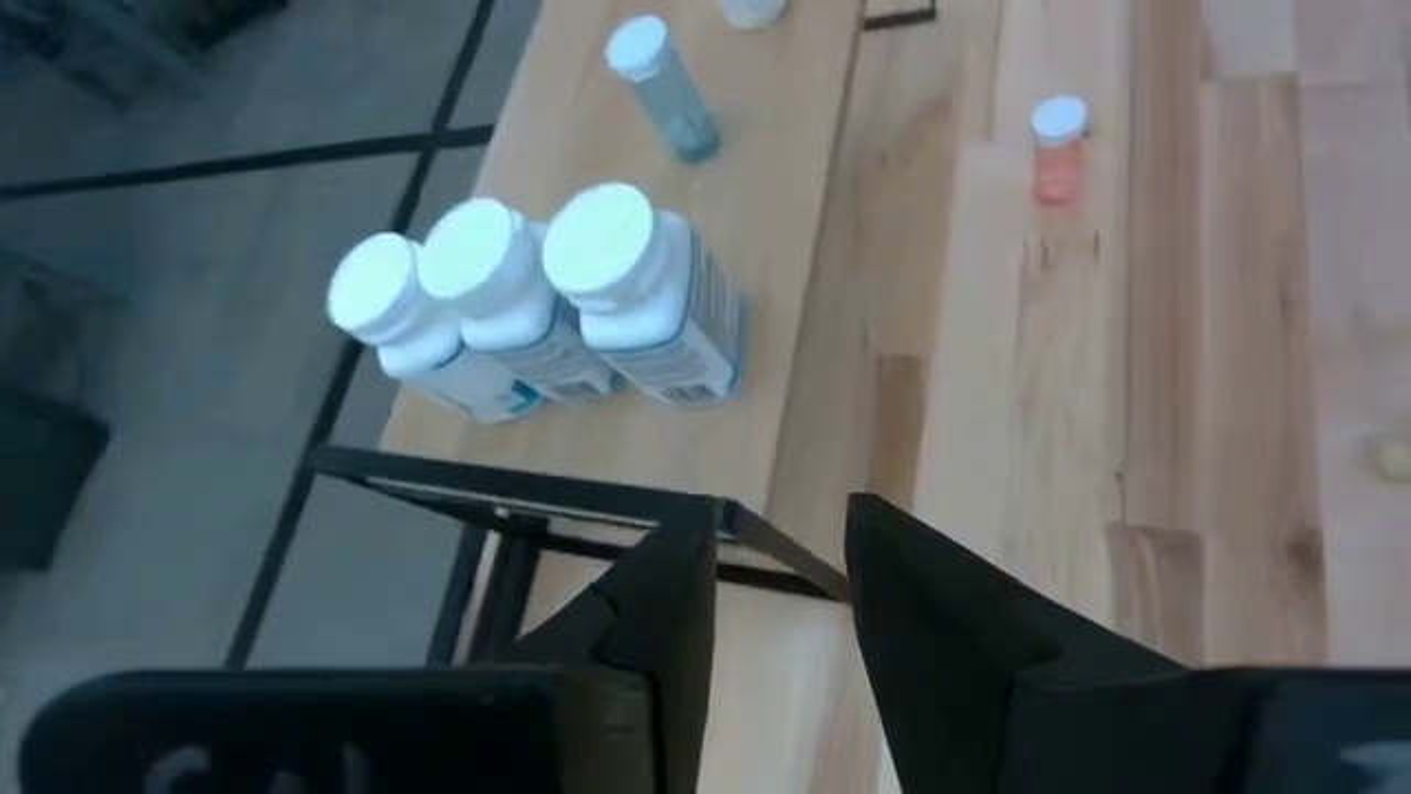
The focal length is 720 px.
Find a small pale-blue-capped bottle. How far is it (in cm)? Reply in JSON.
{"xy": [644, 58], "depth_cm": 27.5}
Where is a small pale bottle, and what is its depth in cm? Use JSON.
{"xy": [1061, 113], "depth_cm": 36.3}
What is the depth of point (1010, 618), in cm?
6.6
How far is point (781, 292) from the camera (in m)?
0.285
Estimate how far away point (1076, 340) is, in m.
0.379
